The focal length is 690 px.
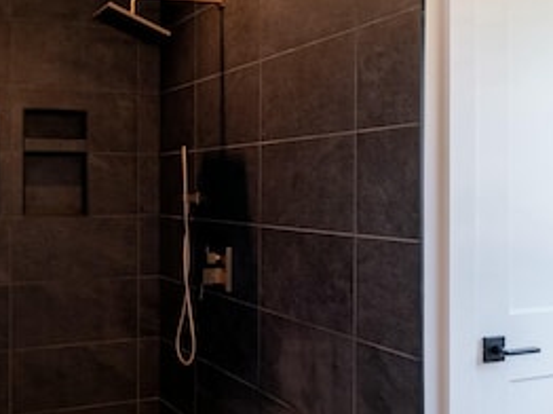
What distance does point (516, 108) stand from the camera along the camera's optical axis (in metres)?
1.99

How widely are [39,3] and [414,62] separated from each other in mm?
2167

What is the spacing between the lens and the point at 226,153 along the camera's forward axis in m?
2.86

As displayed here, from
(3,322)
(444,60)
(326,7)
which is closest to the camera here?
(444,60)

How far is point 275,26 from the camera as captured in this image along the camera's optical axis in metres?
2.50

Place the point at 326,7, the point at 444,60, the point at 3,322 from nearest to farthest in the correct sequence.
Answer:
the point at 444,60
the point at 326,7
the point at 3,322

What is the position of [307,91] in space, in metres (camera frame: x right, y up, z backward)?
(0.10, 0.38, -2.31)

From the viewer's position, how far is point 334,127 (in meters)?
2.17

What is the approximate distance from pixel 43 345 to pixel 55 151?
0.96 metres

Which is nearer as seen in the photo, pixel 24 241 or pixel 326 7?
pixel 326 7

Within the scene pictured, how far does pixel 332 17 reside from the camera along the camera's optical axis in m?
2.18

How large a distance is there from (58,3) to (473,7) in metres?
2.20

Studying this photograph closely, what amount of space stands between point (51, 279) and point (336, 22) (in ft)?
6.51

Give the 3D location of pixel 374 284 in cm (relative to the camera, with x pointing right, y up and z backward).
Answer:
(28, -22, -200)

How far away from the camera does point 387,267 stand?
1.96 m

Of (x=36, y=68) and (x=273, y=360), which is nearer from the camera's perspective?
(x=273, y=360)

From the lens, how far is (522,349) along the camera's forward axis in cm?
198

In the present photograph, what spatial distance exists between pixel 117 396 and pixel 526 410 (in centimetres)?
216

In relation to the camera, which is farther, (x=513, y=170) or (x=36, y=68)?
(x=36, y=68)

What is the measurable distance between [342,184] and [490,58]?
0.55 metres

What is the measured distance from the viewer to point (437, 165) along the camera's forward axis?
1.87 meters

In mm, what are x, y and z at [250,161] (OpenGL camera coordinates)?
(-108, 176, -2677)

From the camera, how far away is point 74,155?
3.49 meters
